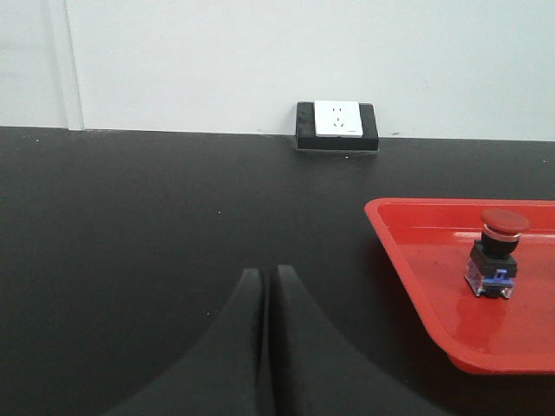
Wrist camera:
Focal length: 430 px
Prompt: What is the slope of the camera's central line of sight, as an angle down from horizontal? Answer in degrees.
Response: 26°

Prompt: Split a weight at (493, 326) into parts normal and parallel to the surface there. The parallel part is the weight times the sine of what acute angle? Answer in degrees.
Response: 0°

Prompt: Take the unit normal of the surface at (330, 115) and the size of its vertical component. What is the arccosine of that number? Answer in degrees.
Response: 32°

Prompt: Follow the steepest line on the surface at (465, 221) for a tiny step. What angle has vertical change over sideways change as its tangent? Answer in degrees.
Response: 73°

